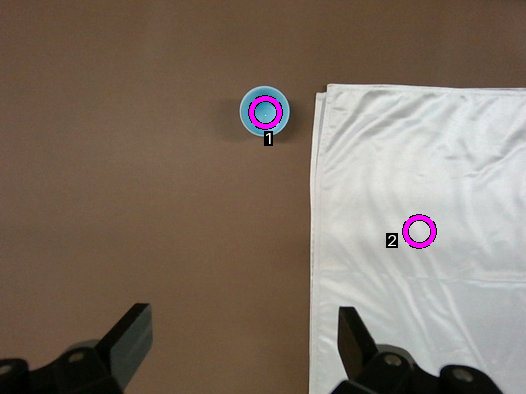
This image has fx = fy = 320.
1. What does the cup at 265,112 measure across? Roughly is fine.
approx. 8 centimeters
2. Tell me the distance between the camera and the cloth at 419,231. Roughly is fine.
approx. 58 centimeters
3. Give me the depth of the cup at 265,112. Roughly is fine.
approx. 57 centimeters
